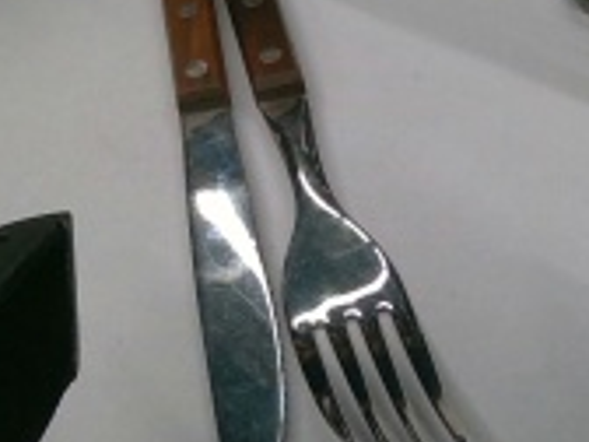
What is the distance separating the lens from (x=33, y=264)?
3.15 inches

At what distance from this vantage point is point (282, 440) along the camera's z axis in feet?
0.440

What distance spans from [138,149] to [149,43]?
4.4 cm

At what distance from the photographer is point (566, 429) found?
129 millimetres

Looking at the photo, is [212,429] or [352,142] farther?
[352,142]

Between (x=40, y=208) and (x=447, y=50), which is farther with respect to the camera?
(x=447, y=50)

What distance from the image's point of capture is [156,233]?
170 mm

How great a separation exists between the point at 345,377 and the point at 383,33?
10.6 cm

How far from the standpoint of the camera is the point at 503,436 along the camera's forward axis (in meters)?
0.130

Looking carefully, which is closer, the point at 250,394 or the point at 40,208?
the point at 250,394

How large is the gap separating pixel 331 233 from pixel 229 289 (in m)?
0.025

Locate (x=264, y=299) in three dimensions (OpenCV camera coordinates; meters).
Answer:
(-0.006, 0.016, 0.153)

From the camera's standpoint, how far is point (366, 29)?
21.1 cm

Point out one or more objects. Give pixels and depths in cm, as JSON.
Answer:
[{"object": "wooden-handled knife", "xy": [222, 289], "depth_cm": 15.6}, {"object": "matching fork", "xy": [334, 282], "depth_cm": 15.5}]

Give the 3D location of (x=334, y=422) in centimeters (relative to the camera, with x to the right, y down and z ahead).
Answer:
(0.7, 3.5, 13.4)

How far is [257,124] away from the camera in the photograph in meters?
0.191

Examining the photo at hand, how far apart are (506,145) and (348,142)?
0.119 ft

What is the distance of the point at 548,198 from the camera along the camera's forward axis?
16.3cm
